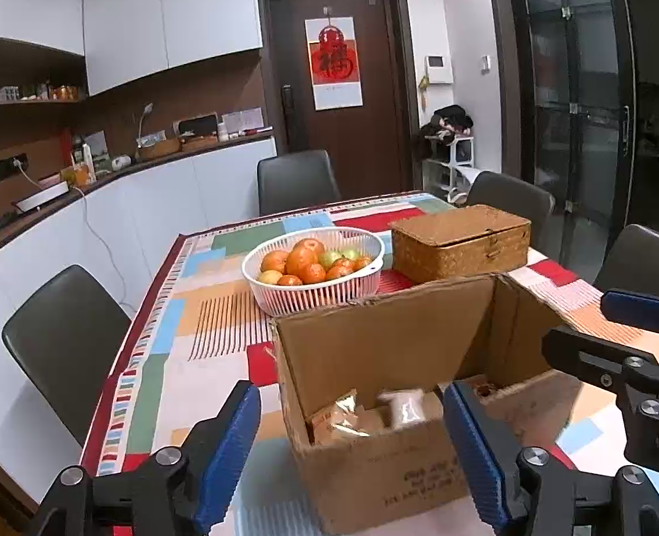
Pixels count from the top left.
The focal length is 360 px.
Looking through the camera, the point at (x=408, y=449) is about 19.7 cm away.
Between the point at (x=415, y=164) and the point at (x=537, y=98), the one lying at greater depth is the point at (x=415, y=164).
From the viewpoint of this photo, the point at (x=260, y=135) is 185.4 cm away.
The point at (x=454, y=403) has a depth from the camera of 10.0 cm.
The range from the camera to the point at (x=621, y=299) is 14.3 cm.
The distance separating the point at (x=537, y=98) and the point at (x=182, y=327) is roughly 195.0 cm.
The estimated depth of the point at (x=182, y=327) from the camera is 60.7 cm.
